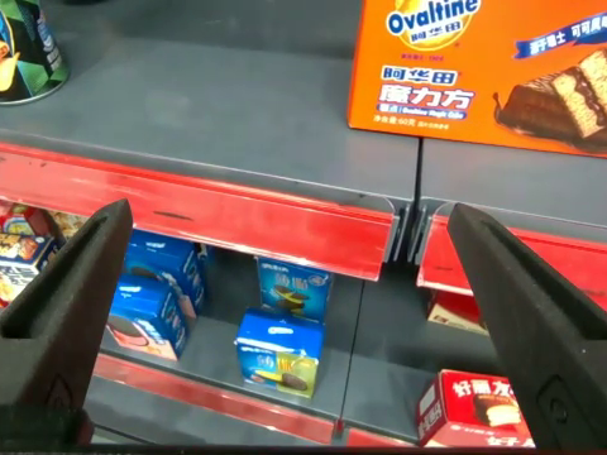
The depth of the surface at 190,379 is 0.58 m.
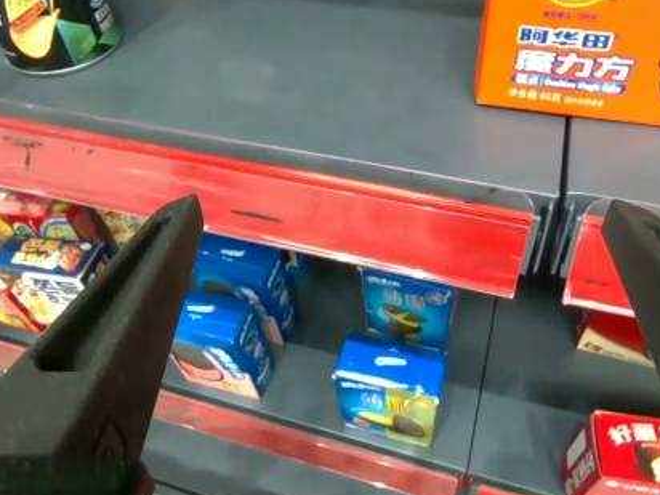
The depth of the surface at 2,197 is 0.69 m.
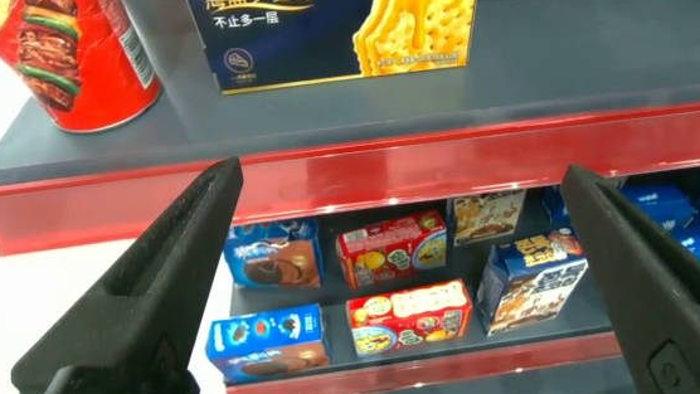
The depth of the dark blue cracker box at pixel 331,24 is 0.22 m.
